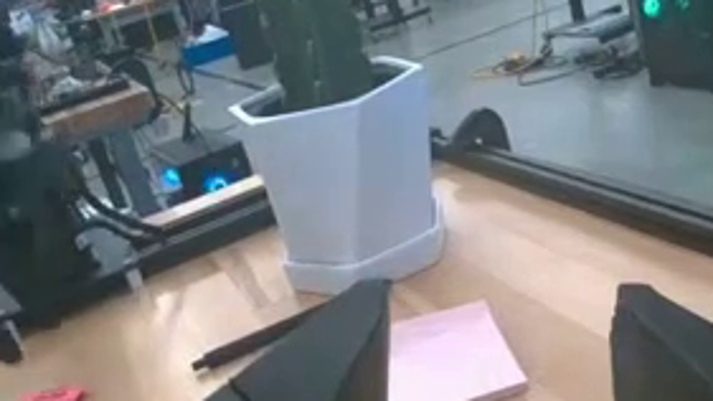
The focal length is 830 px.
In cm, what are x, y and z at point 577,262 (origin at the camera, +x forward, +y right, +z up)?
(52.1, 14.2, -4.0)

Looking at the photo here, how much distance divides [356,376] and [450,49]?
4.570 metres

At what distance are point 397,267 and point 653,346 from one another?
48.9cm

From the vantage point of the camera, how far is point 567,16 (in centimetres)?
456.7

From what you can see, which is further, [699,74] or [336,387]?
[699,74]

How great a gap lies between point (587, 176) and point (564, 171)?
0.030 m

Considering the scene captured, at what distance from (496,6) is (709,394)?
15.906 feet

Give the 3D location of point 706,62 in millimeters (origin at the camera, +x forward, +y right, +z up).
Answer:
(3448, 1513, 597)

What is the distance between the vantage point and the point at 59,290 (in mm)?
700

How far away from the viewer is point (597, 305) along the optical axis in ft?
1.520

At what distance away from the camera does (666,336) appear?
0.085m

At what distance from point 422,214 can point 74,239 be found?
317 mm

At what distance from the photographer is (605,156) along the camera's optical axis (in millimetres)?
3107

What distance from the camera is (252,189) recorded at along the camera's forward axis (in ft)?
2.706

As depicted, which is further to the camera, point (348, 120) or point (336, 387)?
point (348, 120)

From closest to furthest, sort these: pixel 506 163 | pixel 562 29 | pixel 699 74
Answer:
pixel 506 163
pixel 699 74
pixel 562 29

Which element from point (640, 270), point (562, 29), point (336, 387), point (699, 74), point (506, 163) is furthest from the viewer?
point (562, 29)

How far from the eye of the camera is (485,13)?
4681 millimetres

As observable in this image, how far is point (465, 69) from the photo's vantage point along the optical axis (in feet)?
14.826

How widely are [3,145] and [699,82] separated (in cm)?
346.7

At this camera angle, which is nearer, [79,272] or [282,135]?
[282,135]

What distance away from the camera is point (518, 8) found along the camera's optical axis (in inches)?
184.73

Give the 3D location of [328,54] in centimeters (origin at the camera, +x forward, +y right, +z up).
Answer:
(56.5, -1.8, 9.9)
